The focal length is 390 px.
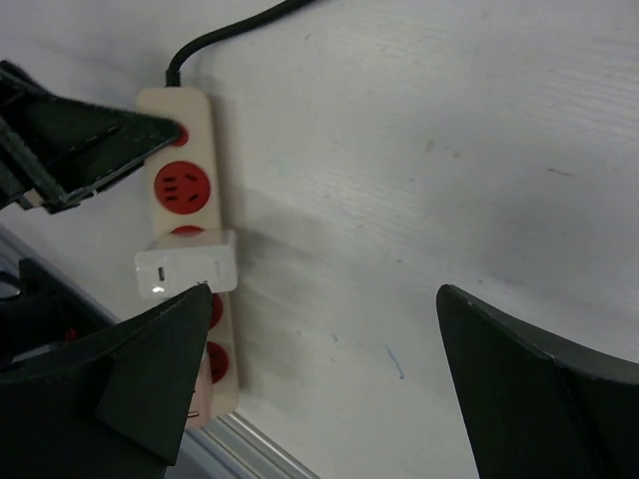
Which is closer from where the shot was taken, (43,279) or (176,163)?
(176,163)

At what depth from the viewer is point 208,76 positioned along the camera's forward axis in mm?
283

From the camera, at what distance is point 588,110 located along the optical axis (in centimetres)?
17.1

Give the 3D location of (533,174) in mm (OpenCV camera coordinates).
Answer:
(99, -35, 188)

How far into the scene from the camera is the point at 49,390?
2.52 inches

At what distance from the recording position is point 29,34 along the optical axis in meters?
0.401

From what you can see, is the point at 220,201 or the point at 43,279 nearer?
the point at 220,201

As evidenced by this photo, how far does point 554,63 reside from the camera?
174mm

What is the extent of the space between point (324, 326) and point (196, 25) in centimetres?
23.4

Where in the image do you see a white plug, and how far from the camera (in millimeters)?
(187, 264), 228 millimeters

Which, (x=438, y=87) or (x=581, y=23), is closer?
(x=581, y=23)

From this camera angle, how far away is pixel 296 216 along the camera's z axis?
0.881 ft

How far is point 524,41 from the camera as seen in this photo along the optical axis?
0.584 feet

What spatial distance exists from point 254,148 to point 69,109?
113 mm

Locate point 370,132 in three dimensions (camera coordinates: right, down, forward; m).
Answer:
(0.025, -0.066, 0.227)

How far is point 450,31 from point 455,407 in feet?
0.686

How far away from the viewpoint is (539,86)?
0.586 ft

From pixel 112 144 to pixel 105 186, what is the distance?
0.092 ft
